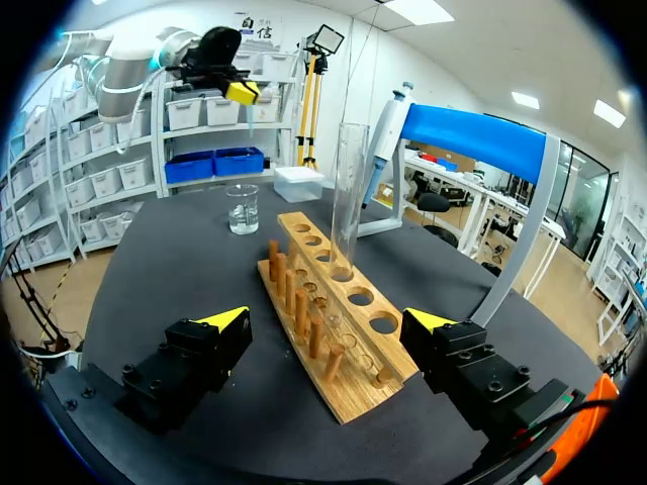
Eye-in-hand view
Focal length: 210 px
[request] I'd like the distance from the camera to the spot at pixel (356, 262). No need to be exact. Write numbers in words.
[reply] fourteen inches
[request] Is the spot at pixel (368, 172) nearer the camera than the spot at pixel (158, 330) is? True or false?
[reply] false
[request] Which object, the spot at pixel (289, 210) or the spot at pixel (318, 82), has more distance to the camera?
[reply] the spot at pixel (318, 82)
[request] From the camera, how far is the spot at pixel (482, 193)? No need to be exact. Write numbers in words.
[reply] fifty-three inches
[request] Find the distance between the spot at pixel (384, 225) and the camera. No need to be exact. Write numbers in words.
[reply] eighteen inches
